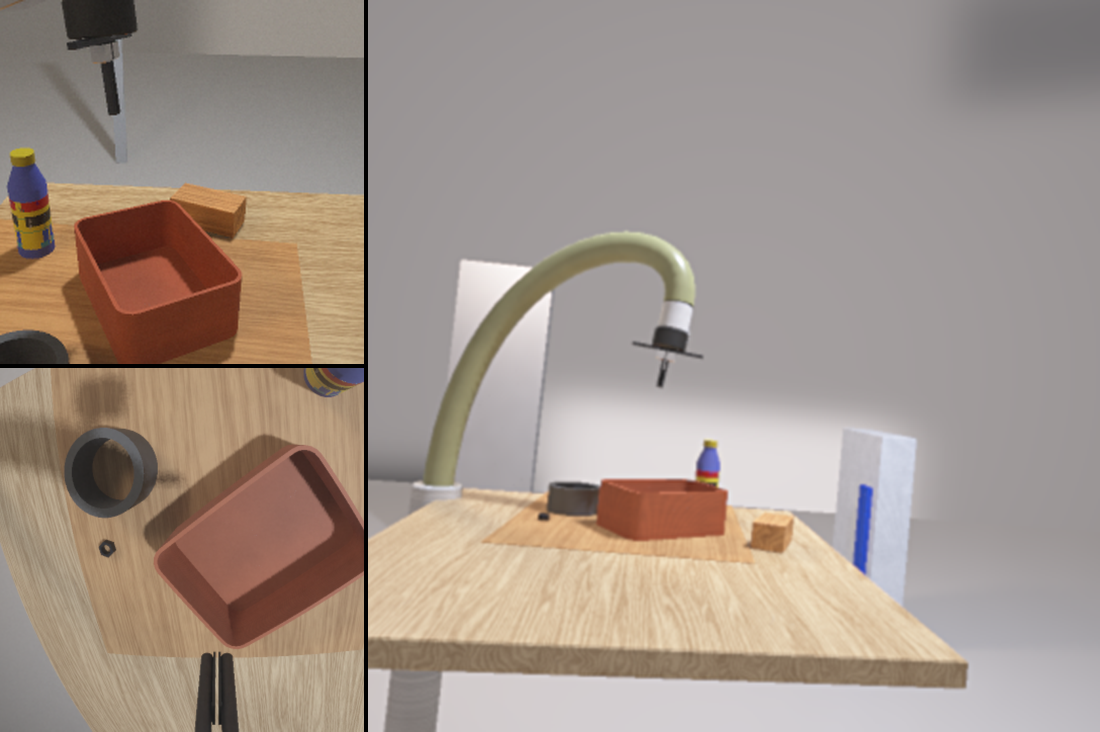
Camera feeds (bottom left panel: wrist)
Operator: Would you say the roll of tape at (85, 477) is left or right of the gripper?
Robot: Left.
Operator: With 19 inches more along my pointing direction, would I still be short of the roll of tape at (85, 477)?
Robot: No.
